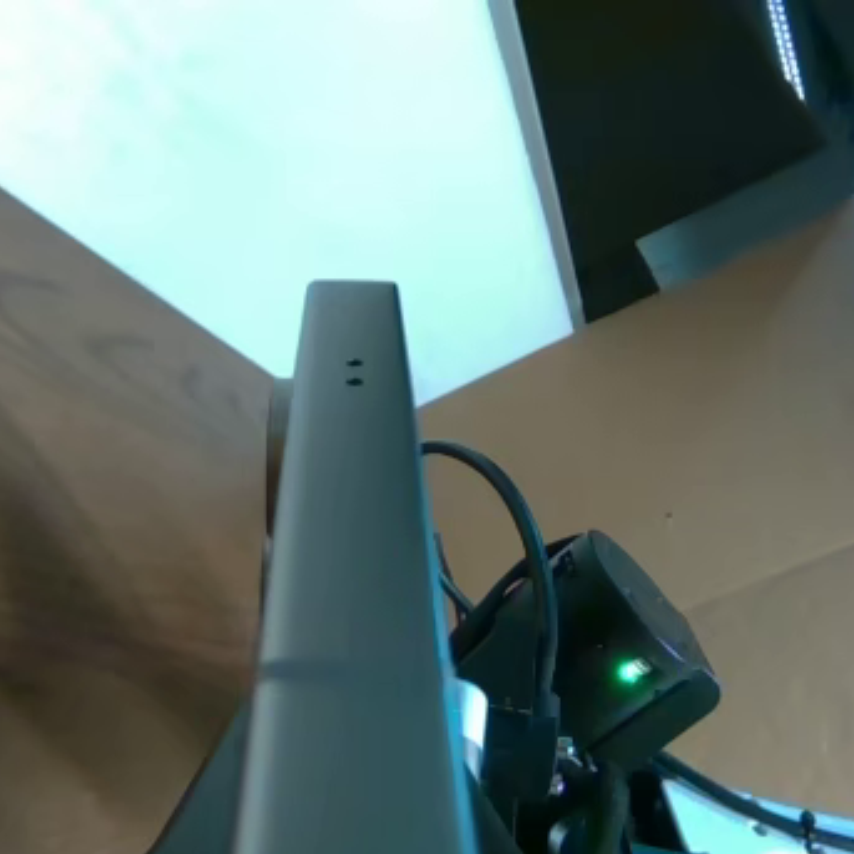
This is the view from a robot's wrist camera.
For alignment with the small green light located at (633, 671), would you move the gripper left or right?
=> right
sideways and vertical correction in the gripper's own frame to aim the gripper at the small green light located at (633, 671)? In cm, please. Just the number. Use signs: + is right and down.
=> (8.4, 9.8)
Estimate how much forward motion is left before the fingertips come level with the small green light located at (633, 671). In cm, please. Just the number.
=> 12.1
